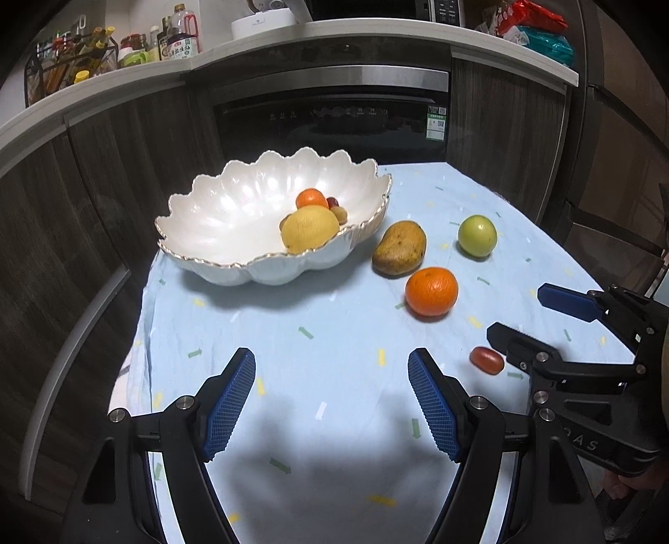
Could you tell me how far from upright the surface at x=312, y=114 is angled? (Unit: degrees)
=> 1
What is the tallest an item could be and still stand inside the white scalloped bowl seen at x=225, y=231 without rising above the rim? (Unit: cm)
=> 6.3
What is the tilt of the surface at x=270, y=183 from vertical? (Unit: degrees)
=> 45
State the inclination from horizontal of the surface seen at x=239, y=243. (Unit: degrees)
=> 5
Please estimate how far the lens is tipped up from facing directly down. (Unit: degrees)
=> 48
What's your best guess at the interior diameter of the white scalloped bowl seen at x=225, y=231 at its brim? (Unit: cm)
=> 27.1
